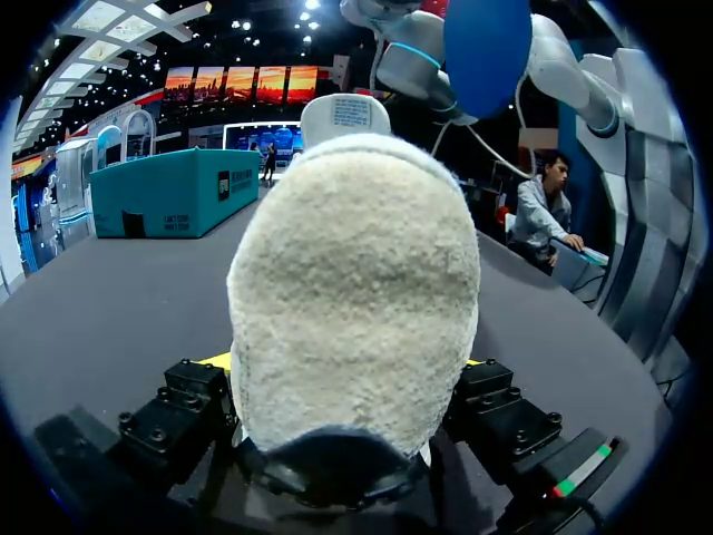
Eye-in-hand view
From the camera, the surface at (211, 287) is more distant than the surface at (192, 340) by 67 mm.
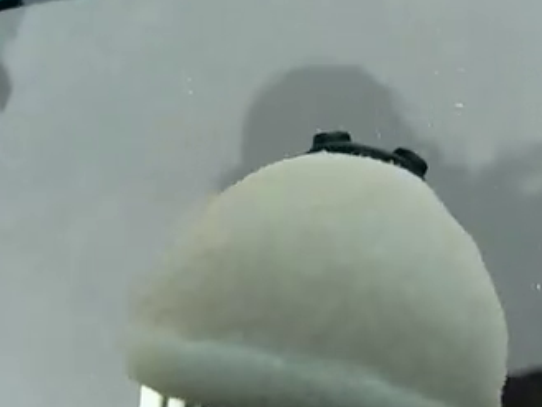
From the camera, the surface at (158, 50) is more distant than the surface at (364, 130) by 22 mm.
